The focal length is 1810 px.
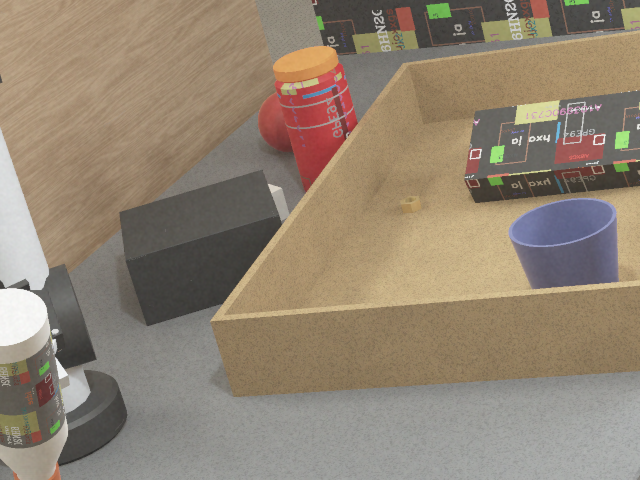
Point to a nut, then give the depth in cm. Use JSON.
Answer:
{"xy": [410, 204], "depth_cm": 182.4}

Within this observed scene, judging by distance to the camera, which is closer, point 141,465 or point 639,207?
point 141,465

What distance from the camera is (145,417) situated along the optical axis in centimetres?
157.3

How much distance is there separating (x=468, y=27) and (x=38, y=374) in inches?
51.37

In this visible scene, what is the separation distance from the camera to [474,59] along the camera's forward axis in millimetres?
2001

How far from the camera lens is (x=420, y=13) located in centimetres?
234.0

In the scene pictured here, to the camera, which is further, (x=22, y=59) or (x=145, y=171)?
(x=145, y=171)

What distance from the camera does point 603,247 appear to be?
4.841ft

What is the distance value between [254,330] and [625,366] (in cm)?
31.2

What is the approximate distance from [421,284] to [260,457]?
28.8 cm

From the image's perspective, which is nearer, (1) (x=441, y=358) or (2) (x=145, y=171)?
(1) (x=441, y=358)

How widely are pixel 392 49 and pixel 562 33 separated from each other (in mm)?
240

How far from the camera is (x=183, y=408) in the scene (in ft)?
5.15

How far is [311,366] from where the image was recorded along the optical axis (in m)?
1.52

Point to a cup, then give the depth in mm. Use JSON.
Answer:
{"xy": [569, 257], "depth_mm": 1468}

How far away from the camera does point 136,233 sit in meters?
1.78

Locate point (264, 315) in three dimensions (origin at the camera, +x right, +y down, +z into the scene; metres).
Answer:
(-0.046, 0.063, 1.519)

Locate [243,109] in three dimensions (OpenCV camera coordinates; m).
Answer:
(-0.101, -0.172, 2.385)

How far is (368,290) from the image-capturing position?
66.39 inches
